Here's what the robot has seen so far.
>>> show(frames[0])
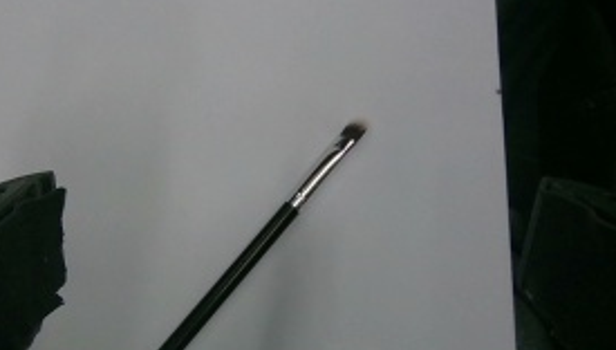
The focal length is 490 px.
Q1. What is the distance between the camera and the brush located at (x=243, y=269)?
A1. About 0.196 m

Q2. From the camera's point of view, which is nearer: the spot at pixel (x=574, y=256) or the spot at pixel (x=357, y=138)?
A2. The spot at pixel (x=574, y=256)

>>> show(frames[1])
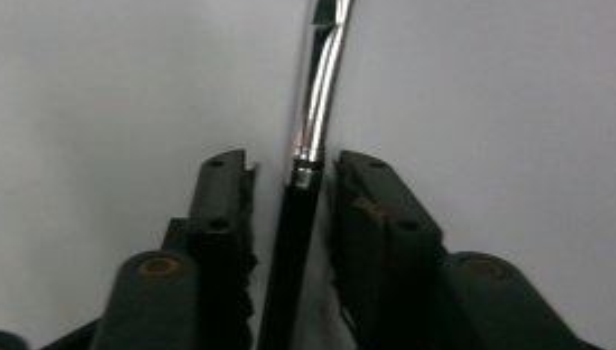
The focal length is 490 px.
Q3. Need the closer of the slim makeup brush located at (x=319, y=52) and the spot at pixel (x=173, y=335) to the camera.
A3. The spot at pixel (x=173, y=335)

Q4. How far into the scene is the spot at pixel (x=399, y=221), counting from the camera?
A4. About 0.074 m

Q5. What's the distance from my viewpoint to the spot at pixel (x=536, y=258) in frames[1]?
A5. About 0.115 m

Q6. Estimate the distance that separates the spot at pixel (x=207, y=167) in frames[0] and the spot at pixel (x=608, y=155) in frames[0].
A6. About 0.189 m

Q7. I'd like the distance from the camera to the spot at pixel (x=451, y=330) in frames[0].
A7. About 0.203 m

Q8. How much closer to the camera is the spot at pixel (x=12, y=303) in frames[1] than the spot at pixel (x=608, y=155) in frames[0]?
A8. 0.140 m

